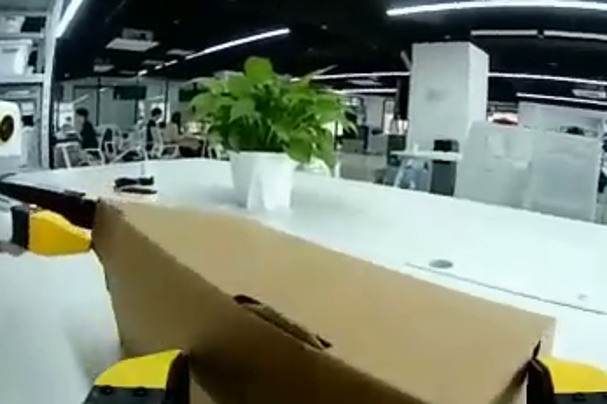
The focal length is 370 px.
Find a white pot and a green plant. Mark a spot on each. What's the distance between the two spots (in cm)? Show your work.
White pot: at (265, 175), depth ≈ 78.6 cm
Green plant: at (256, 109), depth ≈ 72.5 cm
Difference in the image plane ≈ 13.4 cm
Depth difference = 78.6 - 72.5 = 6.1 cm
Total distance = √(difference in the image plane² + depth difference²) = √(13.4² + 6.1²) = 14.7 cm
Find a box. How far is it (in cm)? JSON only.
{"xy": [357, 385], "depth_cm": 8.2}
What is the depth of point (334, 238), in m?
0.628
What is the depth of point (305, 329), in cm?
10.1
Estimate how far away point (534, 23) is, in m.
4.145
